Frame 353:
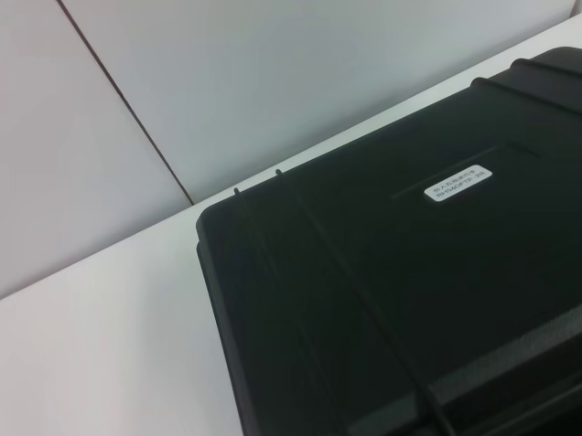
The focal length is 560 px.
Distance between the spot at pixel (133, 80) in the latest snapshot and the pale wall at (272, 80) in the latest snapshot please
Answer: 3.7 inches
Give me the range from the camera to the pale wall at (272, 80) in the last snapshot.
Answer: 15.3 inches
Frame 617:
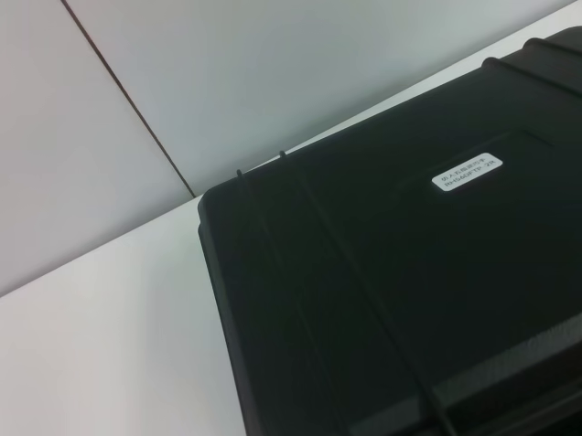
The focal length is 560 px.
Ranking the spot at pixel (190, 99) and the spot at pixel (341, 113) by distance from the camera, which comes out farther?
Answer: the spot at pixel (341, 113)
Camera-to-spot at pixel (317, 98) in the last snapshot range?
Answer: 16.1 inches
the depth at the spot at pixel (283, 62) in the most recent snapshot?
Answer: 14.8 inches
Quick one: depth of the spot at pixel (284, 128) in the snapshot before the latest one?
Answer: 16.7 inches
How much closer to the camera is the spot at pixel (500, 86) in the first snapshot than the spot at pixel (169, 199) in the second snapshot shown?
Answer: 2.5 inches
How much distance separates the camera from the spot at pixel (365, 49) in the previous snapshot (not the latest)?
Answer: 15.9 inches
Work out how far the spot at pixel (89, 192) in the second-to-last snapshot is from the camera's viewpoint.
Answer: 15.7 inches
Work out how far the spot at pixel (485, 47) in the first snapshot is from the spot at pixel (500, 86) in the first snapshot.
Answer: 4.0 inches
